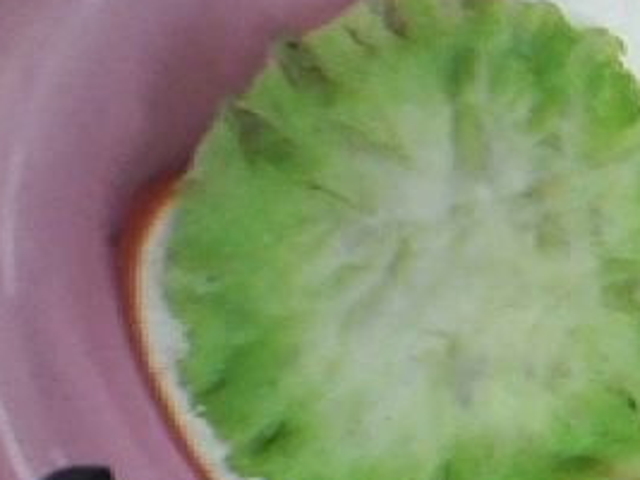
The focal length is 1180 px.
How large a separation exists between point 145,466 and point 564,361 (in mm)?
87

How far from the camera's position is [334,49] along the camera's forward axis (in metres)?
0.225

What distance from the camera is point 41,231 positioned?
0.772 ft

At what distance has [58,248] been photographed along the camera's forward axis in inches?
9.33

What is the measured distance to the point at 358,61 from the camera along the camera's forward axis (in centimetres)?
22.7

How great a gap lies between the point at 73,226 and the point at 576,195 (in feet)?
0.327

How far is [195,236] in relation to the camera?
22.4 centimetres

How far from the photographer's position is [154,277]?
0.226 m

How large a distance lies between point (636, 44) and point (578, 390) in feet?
0.243

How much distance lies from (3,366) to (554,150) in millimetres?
113

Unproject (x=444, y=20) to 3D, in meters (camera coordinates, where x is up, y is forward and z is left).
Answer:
(0.043, 0.231, -0.024)

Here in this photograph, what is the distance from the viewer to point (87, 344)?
0.240m

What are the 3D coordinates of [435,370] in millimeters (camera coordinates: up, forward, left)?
(-26, 235, -23)

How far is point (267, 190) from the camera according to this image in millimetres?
226

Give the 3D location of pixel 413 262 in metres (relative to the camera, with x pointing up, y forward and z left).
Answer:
(-0.005, 0.233, -0.018)

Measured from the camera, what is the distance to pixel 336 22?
0.225 metres

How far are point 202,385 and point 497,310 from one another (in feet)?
0.196

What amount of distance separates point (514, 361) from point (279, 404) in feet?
0.160
